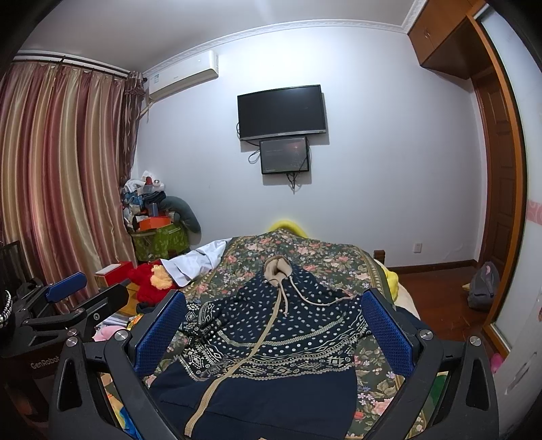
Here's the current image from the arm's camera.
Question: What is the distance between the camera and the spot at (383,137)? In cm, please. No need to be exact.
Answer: 148 centimeters.

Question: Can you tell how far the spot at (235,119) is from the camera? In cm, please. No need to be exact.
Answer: 172 centimeters.

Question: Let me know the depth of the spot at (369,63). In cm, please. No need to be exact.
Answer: 131 centimeters.

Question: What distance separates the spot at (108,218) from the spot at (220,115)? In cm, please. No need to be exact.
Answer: 147 centimeters.

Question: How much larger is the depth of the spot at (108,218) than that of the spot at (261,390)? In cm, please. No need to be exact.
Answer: 128 centimeters.

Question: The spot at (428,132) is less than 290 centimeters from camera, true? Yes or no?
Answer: Yes.

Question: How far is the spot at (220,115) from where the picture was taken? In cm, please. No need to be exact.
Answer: 174 centimeters.

